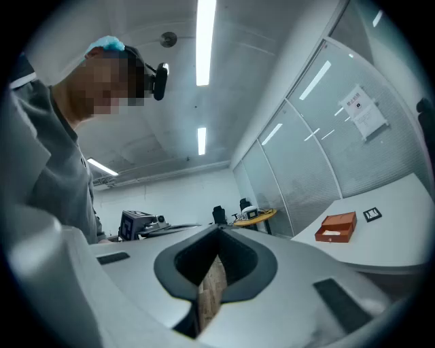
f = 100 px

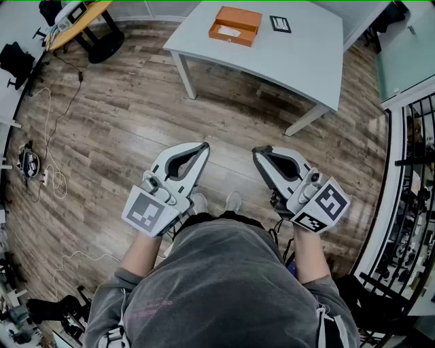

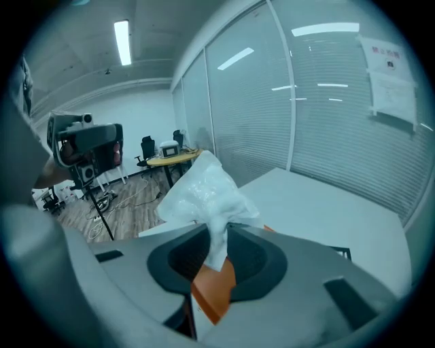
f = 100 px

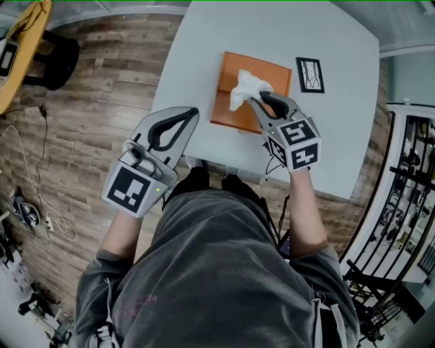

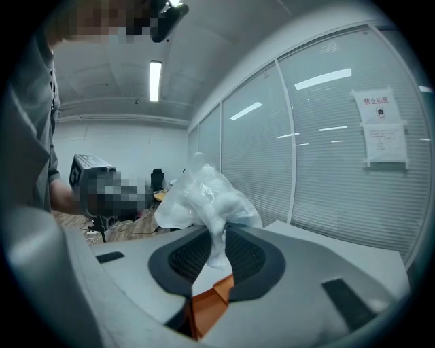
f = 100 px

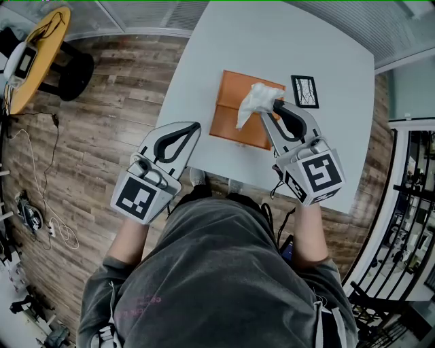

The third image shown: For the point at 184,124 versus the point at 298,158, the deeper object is the point at 184,124.
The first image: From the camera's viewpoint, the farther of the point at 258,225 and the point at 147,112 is the point at 258,225.
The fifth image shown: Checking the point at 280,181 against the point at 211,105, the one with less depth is the point at 280,181.
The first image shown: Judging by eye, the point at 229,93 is two hundred twenty-four centimetres from the camera.
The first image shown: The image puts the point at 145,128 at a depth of two hundred fifty-seven centimetres.
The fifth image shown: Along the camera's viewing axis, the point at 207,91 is two hundred three centimetres out.
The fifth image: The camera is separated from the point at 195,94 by two hundred fifty-four centimetres.
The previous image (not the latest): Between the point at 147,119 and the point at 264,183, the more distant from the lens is the point at 147,119.
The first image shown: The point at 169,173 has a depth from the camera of three hundred fifty-seven centimetres.
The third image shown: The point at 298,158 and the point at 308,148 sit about eleven centimetres from each other.
